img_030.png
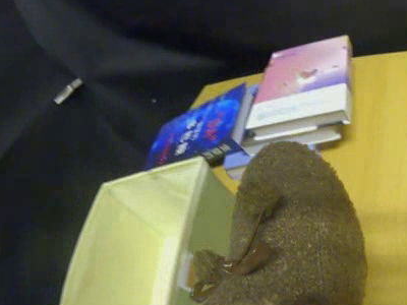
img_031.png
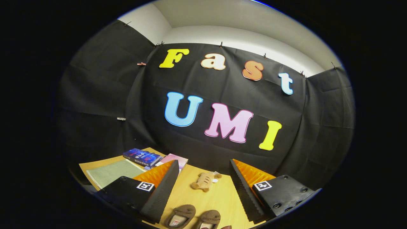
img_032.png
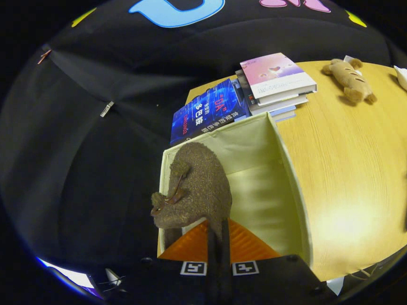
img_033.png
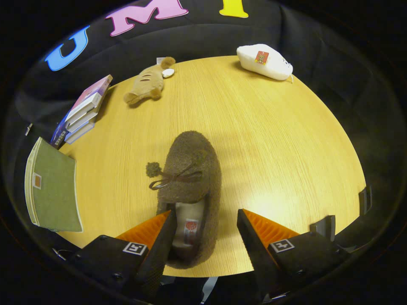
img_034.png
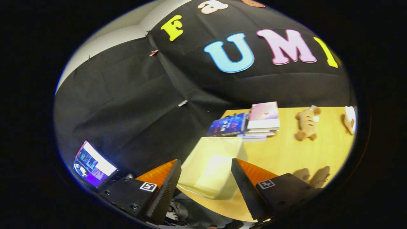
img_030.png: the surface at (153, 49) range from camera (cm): 99.1
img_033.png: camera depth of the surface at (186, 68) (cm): 46.0
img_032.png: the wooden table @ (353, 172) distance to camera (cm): 20.7
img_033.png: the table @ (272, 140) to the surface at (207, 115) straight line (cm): 15.4
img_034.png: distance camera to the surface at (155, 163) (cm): 84.7
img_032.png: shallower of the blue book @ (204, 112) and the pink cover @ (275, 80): pink cover
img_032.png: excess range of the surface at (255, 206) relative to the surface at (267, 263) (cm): 24.1
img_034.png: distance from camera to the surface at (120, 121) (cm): 69.8
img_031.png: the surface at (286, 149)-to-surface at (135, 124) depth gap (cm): 22.7
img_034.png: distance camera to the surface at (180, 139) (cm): 106.3
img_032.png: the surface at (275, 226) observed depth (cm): 25.3
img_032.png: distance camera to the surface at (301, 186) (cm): 26.8
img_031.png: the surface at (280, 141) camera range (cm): 76.9
